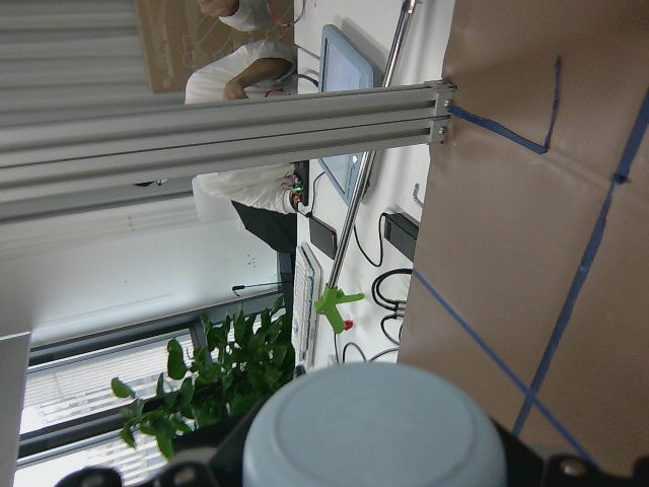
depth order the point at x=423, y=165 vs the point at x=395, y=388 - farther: point at x=423, y=165
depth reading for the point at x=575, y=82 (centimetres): 39.0
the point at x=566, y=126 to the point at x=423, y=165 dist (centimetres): 34.4
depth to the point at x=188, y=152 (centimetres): 43.3
